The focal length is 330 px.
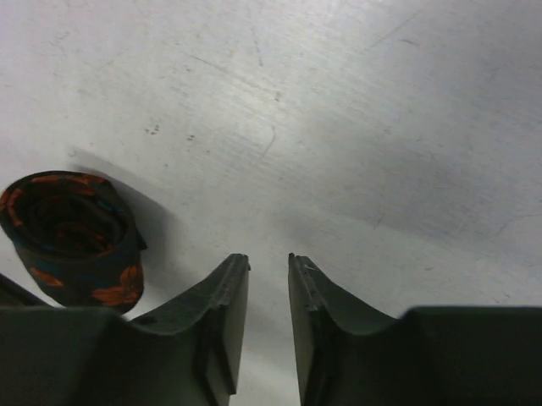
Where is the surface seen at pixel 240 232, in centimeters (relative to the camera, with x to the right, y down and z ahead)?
(-1.7, 1.9, 20.6)

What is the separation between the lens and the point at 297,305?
0.112 m

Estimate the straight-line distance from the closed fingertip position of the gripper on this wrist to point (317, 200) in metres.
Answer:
0.043

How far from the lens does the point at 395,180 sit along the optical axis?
0.155 m

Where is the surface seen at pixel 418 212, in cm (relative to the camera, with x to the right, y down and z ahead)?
(7.1, 0.5, 15.8)

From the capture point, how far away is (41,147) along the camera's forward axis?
24.0 centimetres

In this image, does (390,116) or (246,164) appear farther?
(246,164)

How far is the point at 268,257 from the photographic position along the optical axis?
207mm

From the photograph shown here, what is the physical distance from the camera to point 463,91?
128 mm

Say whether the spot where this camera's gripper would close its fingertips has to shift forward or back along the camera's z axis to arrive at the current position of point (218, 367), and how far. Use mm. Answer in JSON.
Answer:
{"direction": "back", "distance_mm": 76}

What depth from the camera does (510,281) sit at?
0.515 ft

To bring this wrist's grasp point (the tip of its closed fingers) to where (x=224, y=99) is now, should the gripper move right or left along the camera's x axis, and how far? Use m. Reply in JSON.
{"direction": "left", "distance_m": 0.019}

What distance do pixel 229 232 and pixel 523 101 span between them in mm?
159

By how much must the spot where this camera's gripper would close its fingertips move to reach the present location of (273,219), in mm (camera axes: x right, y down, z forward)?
(5, -9, 43)

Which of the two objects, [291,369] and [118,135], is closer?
[118,135]

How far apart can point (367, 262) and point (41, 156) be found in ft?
0.785

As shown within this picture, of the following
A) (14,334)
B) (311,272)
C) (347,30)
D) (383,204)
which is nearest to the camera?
(14,334)

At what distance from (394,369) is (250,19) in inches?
5.85

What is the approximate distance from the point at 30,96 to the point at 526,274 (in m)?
0.304

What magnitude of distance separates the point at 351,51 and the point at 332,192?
66mm

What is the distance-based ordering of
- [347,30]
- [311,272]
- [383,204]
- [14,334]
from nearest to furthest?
[14,334], [311,272], [347,30], [383,204]

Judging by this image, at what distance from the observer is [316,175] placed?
16.9cm

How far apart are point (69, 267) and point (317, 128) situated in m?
0.155

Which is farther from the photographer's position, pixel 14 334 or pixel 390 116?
pixel 390 116

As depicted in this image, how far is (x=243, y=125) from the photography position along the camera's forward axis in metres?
0.171

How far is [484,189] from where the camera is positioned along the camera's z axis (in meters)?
0.142

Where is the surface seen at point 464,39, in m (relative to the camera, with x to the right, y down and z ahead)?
(0.072, -0.060, 0.121)
